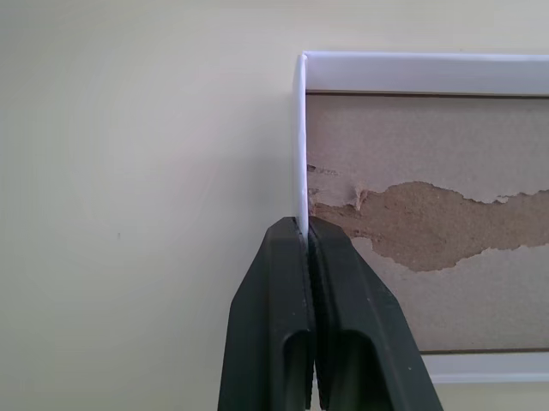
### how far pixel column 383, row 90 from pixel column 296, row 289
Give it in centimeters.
7.9 centimeters

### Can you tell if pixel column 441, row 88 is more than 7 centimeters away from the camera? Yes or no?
yes

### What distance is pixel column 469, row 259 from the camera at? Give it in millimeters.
It's roughly 111 millimeters from the lens.

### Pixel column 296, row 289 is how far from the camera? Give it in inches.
About 2.5 inches.

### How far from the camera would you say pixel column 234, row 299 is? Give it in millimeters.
Approximately 67 millimeters.

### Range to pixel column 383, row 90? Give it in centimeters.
Estimated at 11.2 centimeters.

